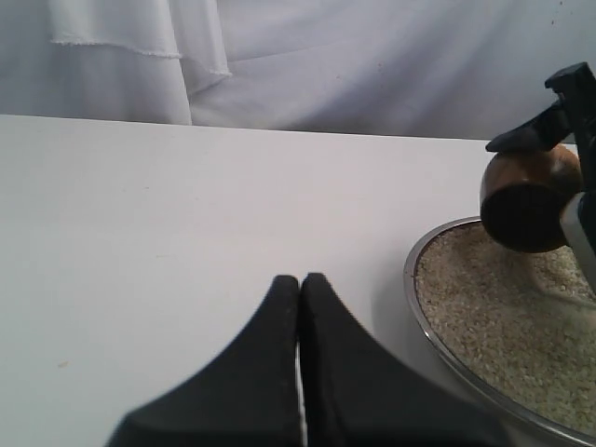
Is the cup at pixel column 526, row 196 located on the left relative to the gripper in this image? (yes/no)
No
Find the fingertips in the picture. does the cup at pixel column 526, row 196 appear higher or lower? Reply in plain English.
The cup at pixel column 526, row 196 is higher in the picture.
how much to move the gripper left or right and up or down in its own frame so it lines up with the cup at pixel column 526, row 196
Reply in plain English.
Go 0.166 m to the right and 0.041 m down.
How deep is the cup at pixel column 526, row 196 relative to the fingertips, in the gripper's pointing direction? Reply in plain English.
It's 0.215 m.
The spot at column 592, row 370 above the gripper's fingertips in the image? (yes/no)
No.
